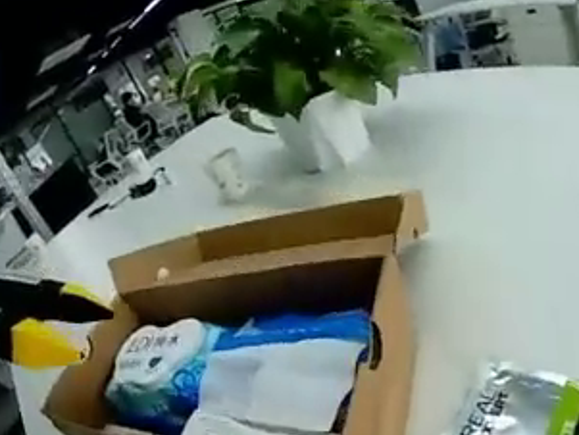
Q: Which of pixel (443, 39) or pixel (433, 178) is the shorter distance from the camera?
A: pixel (433, 178)
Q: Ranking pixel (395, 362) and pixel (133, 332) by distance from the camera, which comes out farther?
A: pixel (133, 332)
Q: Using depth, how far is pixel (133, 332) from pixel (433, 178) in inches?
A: 16.2in
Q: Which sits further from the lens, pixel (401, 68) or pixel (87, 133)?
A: pixel (87, 133)
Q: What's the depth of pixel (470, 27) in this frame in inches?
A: 145.0in
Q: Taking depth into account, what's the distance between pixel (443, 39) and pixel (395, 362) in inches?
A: 164.4in
